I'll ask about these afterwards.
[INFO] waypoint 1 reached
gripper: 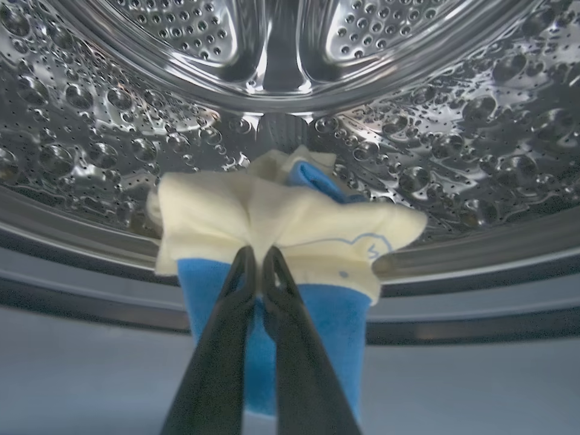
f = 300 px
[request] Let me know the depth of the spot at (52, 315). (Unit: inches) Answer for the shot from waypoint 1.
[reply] 5.0 inches, roughly.
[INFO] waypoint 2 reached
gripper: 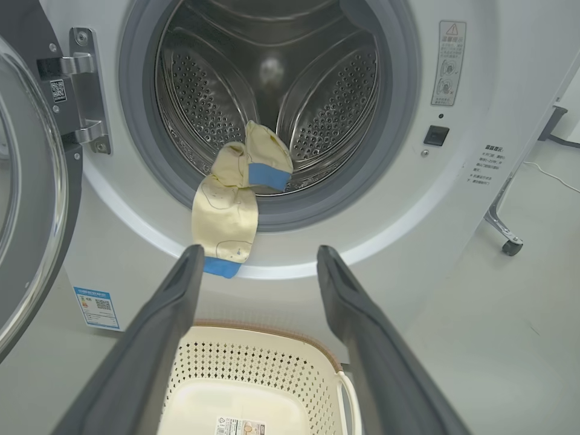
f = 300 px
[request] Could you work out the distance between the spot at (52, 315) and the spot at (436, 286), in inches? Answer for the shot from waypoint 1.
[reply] It's about 7.2 inches.
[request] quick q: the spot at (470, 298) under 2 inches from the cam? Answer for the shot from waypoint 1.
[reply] No.
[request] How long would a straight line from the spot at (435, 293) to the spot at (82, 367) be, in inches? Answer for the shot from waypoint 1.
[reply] I get 6.6 inches.
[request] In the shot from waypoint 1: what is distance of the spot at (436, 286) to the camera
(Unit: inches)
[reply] The depth is 6.0 inches.
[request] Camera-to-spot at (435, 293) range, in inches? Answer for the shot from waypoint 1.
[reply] Estimated at 5.9 inches.
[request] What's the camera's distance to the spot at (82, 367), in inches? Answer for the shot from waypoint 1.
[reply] Estimated at 5.0 inches.
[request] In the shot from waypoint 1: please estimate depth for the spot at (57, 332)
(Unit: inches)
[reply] The camera is 5.0 inches from the spot at (57, 332).
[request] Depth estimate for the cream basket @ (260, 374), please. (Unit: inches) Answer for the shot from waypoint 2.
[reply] It's about 21.2 inches away.
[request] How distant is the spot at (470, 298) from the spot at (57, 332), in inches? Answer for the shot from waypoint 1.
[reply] Roughly 7.5 inches in a straight line.
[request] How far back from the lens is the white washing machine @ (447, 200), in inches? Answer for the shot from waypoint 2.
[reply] About 15.1 inches from the camera.
